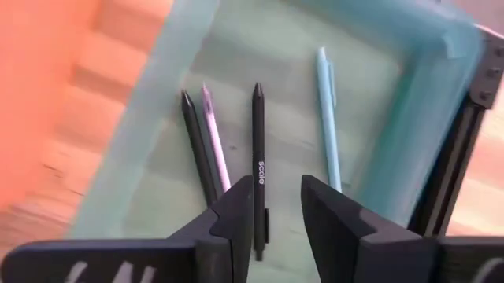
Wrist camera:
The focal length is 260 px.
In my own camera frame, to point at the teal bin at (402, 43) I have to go up.
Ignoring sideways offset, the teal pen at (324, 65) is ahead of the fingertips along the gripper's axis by 0.133 meters.
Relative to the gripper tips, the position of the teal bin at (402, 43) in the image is higher.
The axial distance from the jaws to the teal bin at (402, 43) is 0.145 meters.
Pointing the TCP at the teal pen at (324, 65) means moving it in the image up.
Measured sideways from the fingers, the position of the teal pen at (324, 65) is 0.048 meters to the right.
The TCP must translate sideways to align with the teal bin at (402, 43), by 0.118 meters to the right.
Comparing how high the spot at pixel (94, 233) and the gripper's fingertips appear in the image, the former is lower.
